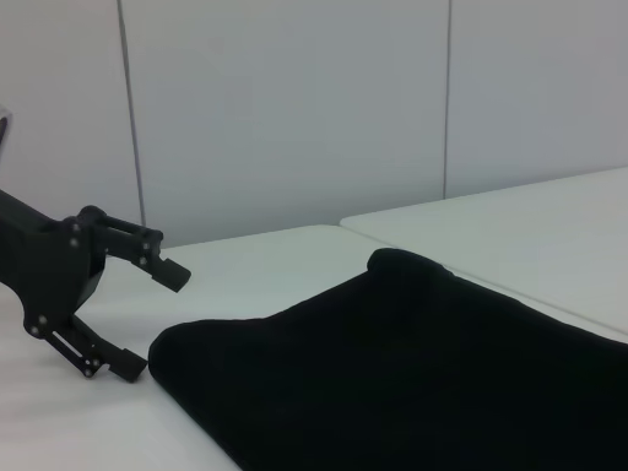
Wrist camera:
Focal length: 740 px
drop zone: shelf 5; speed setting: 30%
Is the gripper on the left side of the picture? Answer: Yes, the gripper is on the left side.
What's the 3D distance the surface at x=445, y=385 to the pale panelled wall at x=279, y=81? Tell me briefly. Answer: Just about 0.47 meters.
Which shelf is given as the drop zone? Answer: The drop zone is shelf 5.
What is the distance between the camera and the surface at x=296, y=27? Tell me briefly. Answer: About 0.80 meters from the camera.
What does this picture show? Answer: A black robot gripper is beside a piece of black cloth lying on a white surface in front of a pale panelled wall.
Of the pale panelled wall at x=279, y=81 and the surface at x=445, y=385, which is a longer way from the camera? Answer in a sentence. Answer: I think the pale panelled wall at x=279, y=81.
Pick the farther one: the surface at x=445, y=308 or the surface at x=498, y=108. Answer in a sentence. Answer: I'd go with the surface at x=498, y=108.
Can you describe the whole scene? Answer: A large piece of black, fabric-like material lies across a white surface, filling much of the lower right. A black two-fingered gripper reaches in from the left, with its fingers open near the edge of the material. Behind it all is a plain, pale wall with thin vertical seams.
